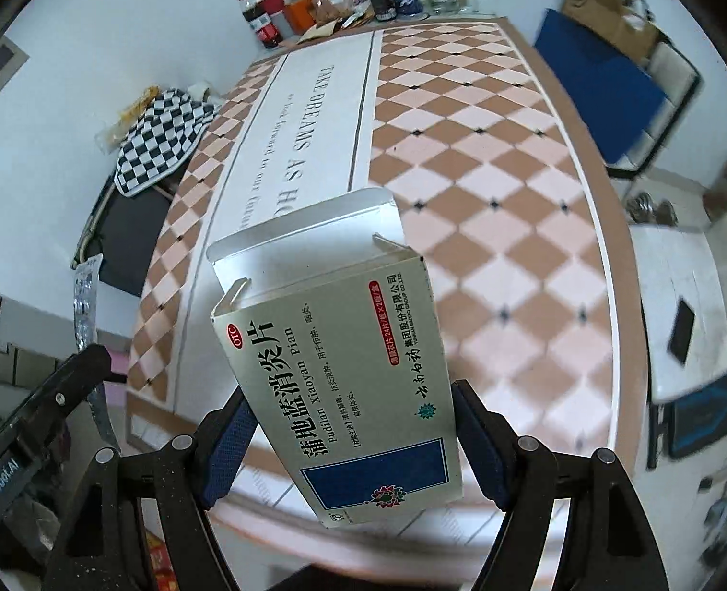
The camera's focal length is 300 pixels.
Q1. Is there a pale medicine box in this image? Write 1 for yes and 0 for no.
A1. 1

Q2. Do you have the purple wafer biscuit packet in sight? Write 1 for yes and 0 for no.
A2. 0

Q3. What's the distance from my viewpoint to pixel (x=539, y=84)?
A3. 0.287 meters.

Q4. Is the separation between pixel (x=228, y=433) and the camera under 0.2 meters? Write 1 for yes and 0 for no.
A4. 1

